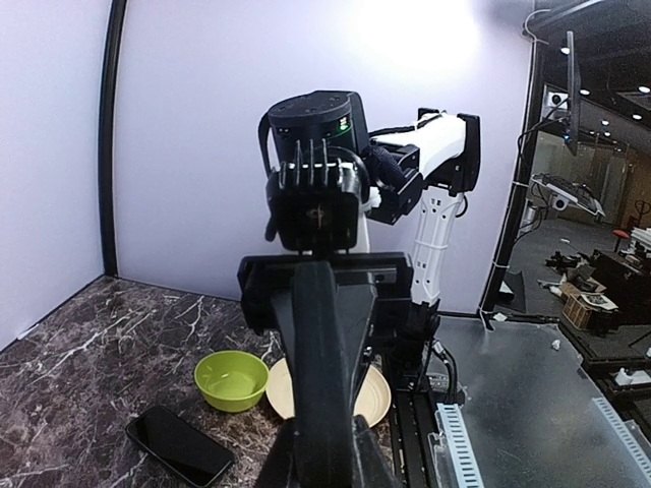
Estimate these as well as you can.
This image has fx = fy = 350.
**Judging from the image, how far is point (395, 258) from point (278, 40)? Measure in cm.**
Roughly 67.0 cm.

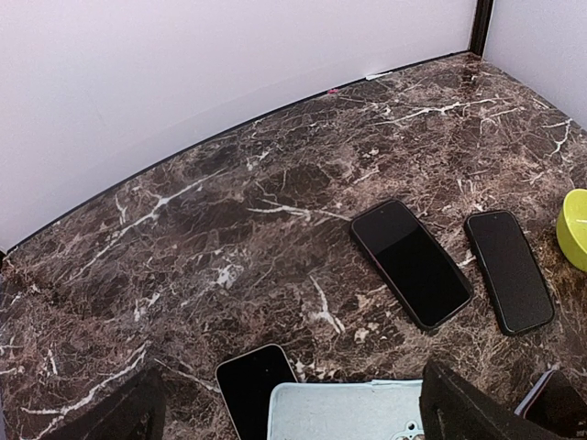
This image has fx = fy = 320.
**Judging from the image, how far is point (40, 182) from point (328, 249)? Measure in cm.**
Roughly 46.6 cm.

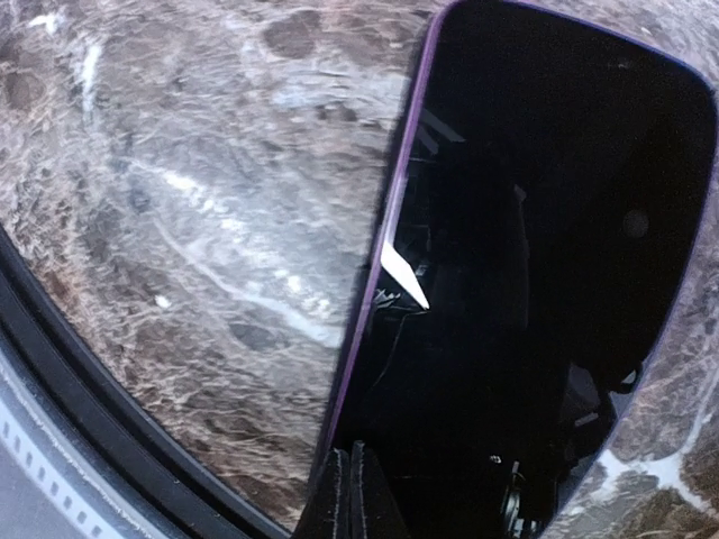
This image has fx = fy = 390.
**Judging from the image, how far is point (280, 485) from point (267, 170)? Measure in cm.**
Roughly 10.1 cm.

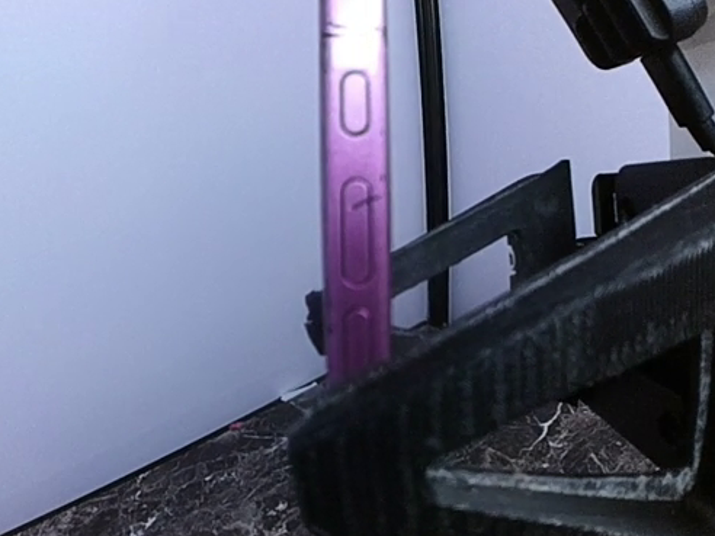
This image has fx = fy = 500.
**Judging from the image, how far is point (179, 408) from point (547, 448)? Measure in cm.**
Roughly 48.6 cm.

